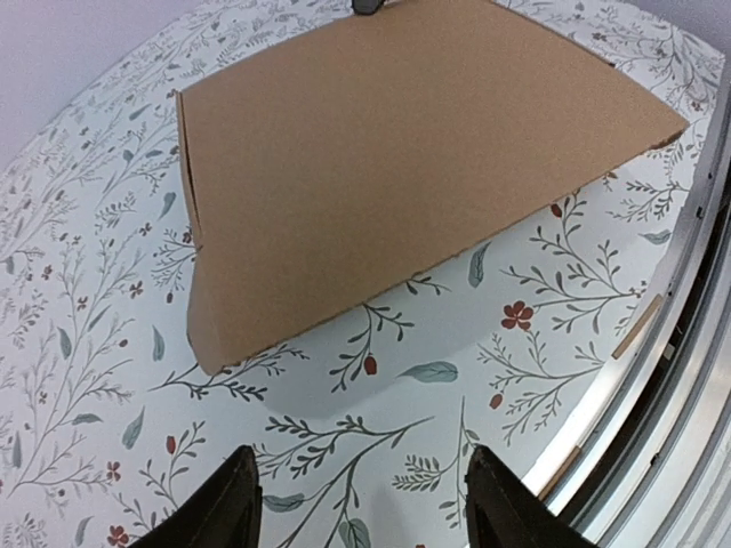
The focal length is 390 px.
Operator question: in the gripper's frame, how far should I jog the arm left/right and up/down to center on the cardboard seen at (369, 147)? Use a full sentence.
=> To line the gripper up with the cardboard seen at (369, 147) in its own frame, it should move 0.3 cm to the right and 6.3 cm up.
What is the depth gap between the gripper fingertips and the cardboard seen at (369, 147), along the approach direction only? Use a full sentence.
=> The approach depth from the fingertips to the cardboard seen at (369, 147) is about 12.8 cm.
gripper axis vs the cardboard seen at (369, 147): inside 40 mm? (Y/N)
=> N
